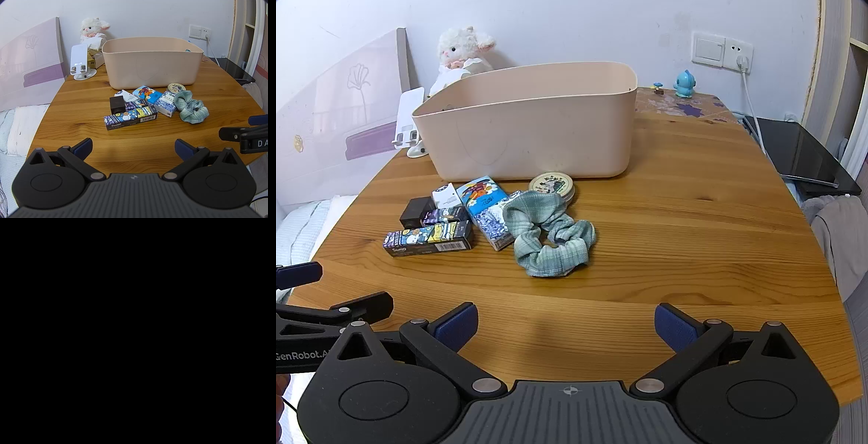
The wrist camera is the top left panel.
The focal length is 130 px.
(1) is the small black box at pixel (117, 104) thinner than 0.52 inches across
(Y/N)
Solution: N
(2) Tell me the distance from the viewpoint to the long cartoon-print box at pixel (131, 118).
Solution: about 9.8 inches
